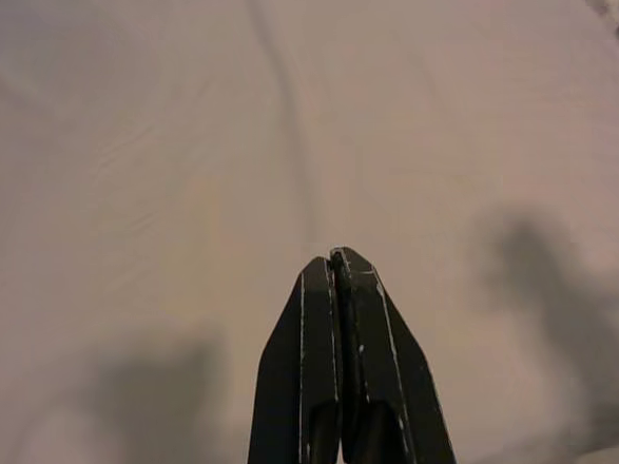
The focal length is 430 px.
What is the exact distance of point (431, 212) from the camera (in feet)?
1.22

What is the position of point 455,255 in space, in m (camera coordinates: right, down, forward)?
(0.118, 0.019, 0.353)

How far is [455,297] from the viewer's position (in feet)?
1.10

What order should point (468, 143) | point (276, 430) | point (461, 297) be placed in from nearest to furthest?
1. point (276, 430)
2. point (461, 297)
3. point (468, 143)

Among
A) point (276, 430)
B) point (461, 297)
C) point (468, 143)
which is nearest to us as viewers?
point (276, 430)

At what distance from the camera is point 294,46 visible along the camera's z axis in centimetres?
47.9

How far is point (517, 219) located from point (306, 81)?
0.24 metres

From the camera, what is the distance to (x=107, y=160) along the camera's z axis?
0.42m

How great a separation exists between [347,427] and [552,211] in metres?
0.38

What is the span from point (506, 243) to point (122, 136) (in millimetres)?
373

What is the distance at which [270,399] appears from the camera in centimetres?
6.9

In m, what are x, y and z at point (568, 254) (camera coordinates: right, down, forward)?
(0.217, 0.019, 0.364)

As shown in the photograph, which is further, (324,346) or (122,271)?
(122,271)

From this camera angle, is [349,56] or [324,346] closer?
[324,346]

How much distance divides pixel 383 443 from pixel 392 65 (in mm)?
459

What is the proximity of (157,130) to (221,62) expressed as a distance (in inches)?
4.30

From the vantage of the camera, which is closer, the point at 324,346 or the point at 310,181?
the point at 324,346

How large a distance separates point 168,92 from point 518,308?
39.3cm

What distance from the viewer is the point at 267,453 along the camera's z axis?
0.203 feet

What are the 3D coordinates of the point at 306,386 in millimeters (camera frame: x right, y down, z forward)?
(-1, 24, 69)

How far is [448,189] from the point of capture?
0.39 meters

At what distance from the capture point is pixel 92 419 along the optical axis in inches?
12.02

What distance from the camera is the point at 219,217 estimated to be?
14.88 inches
